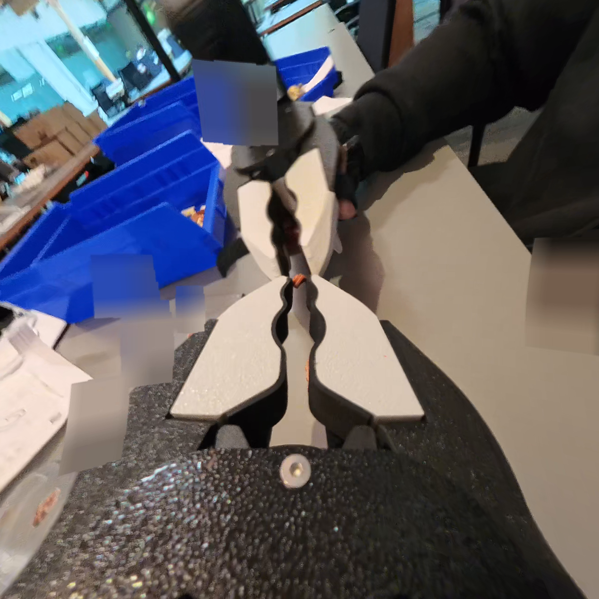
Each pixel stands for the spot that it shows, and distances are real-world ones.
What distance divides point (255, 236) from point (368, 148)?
0.197 m

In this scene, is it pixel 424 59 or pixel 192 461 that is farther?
pixel 424 59

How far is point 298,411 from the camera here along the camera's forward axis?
192 millimetres

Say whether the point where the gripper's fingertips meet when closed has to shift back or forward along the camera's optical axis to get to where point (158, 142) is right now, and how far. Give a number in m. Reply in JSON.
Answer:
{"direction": "forward", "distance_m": 0.417}

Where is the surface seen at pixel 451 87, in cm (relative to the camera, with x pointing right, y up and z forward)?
(16.4, 22.9, 27.1)

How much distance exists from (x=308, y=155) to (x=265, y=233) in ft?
0.208

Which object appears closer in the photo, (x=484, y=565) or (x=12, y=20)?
(x=484, y=565)

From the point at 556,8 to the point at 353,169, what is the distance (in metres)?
0.203

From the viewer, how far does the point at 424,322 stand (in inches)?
7.76

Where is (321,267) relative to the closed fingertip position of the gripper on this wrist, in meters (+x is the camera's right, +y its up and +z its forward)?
(0.014, 0.009, 0.008)

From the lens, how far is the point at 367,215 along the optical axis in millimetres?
290

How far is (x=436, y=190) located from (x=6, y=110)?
25.059 feet

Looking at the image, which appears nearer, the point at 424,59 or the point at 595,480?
the point at 595,480

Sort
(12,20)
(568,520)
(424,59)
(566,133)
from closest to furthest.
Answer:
1. (568,520)
2. (566,133)
3. (424,59)
4. (12,20)

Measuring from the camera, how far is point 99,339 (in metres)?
0.336

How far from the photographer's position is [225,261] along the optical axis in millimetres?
228

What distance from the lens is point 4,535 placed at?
176 millimetres

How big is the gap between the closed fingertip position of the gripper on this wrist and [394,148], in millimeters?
246

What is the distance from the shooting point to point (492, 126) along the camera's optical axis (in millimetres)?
1465

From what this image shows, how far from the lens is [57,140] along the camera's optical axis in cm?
190.6

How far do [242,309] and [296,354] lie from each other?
0.130 metres

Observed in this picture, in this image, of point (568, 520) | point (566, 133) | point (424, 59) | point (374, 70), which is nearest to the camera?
point (568, 520)

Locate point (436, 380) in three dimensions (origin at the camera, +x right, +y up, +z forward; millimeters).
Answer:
(39, -23, 72)

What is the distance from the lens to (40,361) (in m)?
0.320

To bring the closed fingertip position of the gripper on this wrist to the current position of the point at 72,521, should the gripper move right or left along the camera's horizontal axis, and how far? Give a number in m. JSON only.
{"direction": "left", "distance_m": 0.040}

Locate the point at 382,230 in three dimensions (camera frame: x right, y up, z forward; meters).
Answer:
(0.088, 0.073, 0.268)

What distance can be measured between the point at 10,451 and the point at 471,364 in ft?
1.410
